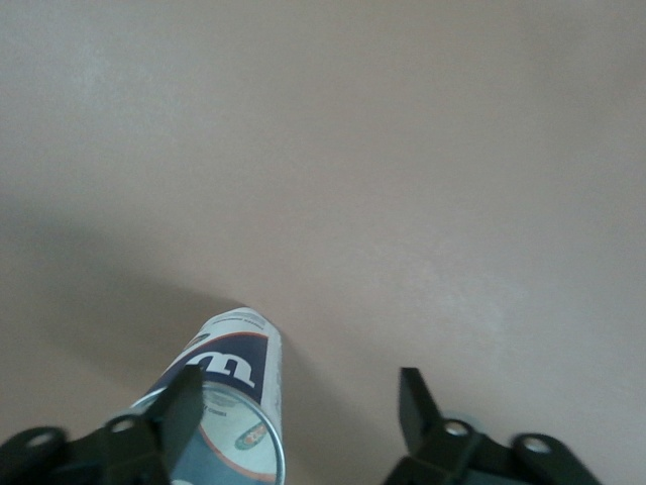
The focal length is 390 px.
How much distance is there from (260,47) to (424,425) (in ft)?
1.19

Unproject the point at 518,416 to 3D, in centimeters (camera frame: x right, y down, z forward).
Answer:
(19.6, 17.3, 39.6)

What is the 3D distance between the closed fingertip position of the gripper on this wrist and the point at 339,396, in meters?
0.23

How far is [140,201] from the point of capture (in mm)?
357

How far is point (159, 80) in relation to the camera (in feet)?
1.18

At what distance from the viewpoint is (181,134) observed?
0.36 metres

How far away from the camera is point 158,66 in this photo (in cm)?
36.0

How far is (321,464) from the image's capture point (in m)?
0.37

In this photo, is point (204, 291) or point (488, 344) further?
point (488, 344)

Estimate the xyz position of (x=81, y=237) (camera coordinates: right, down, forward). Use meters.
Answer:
(-0.221, -0.008, 0.351)

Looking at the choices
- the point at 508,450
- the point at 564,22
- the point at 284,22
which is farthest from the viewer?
the point at 564,22

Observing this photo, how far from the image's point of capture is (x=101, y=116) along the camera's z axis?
1.162ft

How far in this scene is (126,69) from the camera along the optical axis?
35.7 cm

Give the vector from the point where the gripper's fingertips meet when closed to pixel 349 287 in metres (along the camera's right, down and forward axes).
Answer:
(0.033, -0.023, 0.214)

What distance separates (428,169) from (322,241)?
0.421ft

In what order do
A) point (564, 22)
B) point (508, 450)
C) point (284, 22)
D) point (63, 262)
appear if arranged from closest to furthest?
point (508, 450) → point (63, 262) → point (284, 22) → point (564, 22)

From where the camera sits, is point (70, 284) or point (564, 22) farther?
point (564, 22)

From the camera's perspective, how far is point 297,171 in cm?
37.4

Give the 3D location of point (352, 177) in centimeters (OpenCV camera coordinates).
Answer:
(2.6, -6.7, 38.0)

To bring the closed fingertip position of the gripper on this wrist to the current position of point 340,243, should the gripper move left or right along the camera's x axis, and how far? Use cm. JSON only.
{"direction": "right", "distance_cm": 2.4}

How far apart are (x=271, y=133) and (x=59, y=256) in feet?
0.73

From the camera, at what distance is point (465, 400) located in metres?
0.39

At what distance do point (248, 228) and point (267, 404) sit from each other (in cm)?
21.6

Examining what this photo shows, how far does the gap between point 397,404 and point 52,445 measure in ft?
1.09

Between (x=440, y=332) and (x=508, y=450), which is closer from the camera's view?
(x=508, y=450)

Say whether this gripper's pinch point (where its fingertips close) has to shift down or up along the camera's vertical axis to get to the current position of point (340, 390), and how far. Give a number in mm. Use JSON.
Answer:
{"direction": "down", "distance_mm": 76}

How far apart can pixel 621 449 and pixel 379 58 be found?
18.66 inches
